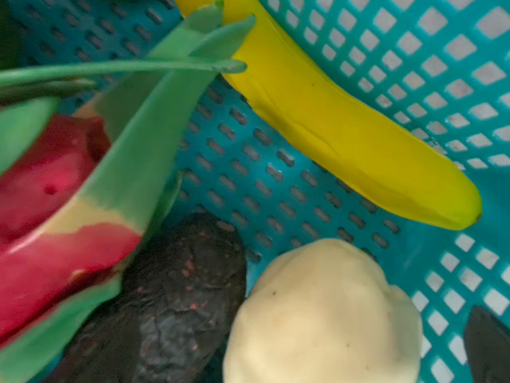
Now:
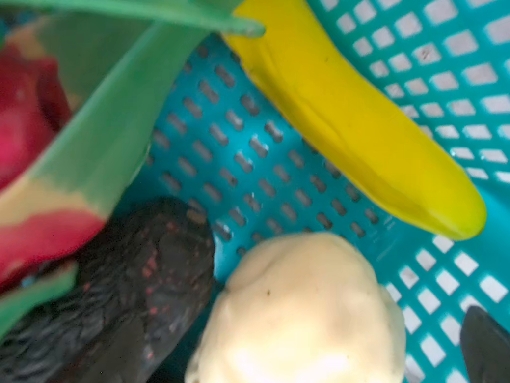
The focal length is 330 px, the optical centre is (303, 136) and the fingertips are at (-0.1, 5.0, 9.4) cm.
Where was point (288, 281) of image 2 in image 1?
[290, 280]
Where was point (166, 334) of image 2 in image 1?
[208, 328]
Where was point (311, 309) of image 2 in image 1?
[310, 302]
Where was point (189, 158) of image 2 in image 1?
[217, 190]
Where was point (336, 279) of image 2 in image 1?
[334, 274]
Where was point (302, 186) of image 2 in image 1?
[318, 204]
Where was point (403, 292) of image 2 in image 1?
[430, 296]
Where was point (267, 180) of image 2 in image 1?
[286, 201]
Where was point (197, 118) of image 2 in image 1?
[220, 155]
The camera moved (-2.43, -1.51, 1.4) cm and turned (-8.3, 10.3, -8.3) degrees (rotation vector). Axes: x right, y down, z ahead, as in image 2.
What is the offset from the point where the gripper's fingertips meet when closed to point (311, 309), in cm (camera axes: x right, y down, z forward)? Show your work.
Same point in image 1: (310, 302)
Lens distortion: small
With the camera's turn undone = (310, 302) rotated by (8.3, -10.3, 8.3) degrees = (232, 243)
Parallax in x = 232 - 311 = -79 px
Pixels from centre = 232 - 303 = -71 px
Depth = (focal length * move right - pixels from centre * move ahead) / parallax = (330 * (-2.43) - (-71) * 1.4) / (-79) = (-801.9 - (-99.4)) / (-79) = -702.5 / (-79) = 8.9 cm
Right of the camera ≈ 0.2 cm
Down from the camera ≈ 4.4 cm
Offset = (right, down, depth) - fingertips = (0.2, 4.4, 8.9) - (-0.1, 5.0, 9.4) = (0.3, -0.6, -0.5) cm
Between the fingers? yes
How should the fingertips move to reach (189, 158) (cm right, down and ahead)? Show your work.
Same point in image 1: (217, 190)
Lens distortion: small
With the camera's turn undone = (217, 190) rotated by (8.3, -10.3, 8.3) degrees = (147, 126)
Parallax in x = 147 - 189 = -42 px
Pixels from centre = 147 - 303 = -156 px
Depth = (focal length * move right - pixels from centre * move ahead) / parallax = (330 * (-2.43) - (-156) * 1.4) / (-42) = (-801.9 - (-218.4)) / (-42) = -583.5 / (-42) = 13.9 cm
Right of the camera = (x - centre x) * depth / focal length = (189 - 303) * 13.9 / 330 = -4.8 cm
Down from the camera = (y - centre y) * depth / focal length = (158 - 136) * 13.9 / 330 = 0.9 cm
Offset = (right, down, depth) - fingertips = (-4.8, 0.9, 13.9) - (-0.1, 5.0, 9.4) = (-4.7, -4.1, 4.5) cm
Between the fingers? no
